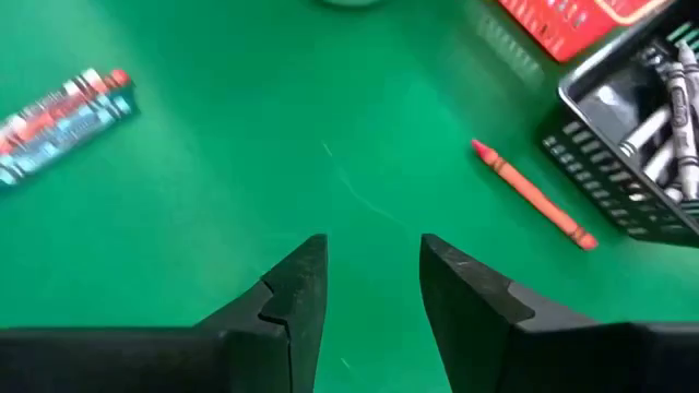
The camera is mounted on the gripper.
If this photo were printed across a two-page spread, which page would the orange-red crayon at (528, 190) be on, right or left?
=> Right.
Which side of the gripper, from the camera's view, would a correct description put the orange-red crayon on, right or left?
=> Right.
